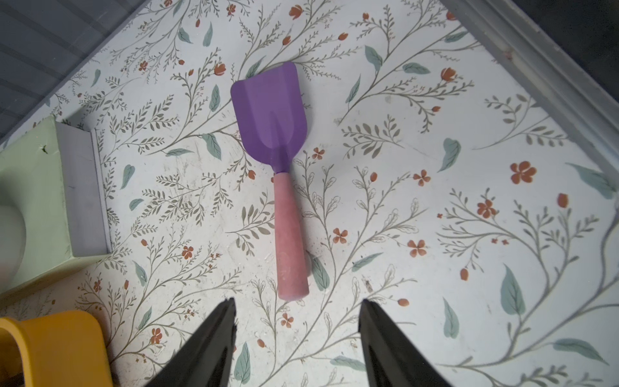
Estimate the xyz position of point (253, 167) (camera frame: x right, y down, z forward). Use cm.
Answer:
(-5.0, -2.3, 23.3)

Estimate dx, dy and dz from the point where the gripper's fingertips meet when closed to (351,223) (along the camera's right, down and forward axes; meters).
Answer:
(0.046, -0.023, 0.101)

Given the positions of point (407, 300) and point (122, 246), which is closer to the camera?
point (407, 300)

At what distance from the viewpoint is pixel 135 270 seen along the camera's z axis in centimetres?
25.7

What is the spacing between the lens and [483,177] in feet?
0.566

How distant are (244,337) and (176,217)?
5.59 inches

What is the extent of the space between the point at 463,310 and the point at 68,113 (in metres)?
0.551

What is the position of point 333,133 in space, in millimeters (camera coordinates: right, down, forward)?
(33, -52, 212)

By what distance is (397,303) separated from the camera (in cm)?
17.8

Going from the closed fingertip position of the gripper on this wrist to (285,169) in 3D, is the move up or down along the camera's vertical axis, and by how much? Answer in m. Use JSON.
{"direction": "up", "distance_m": 0.069}

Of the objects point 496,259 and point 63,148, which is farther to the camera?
point 63,148

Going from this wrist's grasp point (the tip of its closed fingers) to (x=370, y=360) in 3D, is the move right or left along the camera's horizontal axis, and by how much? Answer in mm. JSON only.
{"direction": "right", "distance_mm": 28}

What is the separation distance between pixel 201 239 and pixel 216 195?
0.047 metres

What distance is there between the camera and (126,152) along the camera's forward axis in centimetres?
28.8

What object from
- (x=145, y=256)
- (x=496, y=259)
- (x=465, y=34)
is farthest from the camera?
(x=145, y=256)

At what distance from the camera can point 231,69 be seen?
258 mm

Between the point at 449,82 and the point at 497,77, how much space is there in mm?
35

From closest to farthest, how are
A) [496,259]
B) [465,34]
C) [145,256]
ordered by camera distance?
1. [496,259]
2. [465,34]
3. [145,256]

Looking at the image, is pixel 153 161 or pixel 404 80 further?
pixel 153 161

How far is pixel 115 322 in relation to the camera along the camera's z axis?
0.254 m

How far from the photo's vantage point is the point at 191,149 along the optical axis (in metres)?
0.259

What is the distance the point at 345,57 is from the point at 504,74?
0.135 m

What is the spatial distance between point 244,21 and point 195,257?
26.4cm

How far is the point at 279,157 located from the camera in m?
0.216

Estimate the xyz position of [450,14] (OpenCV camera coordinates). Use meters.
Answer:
(0.136, -0.149, 0.196)

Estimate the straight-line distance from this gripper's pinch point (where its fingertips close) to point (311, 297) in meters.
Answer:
0.110

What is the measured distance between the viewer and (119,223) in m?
0.274
